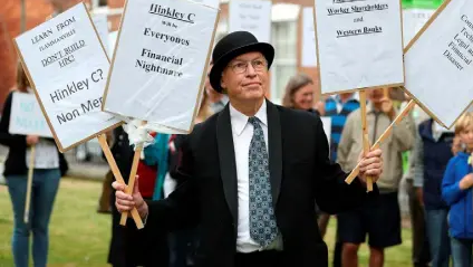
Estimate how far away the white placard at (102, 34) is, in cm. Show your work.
Edge pixels: (94, 13), (108, 52)
Actual span ≈ 41.2 cm
Span in pixels = √((108 - 94)² + (52 - 13)²) = 41 px
Focal length ≈ 1010 px
Distance = focal length · actual span / span in pixels = 1010 · 41.2 / 41 = 1014.9 cm
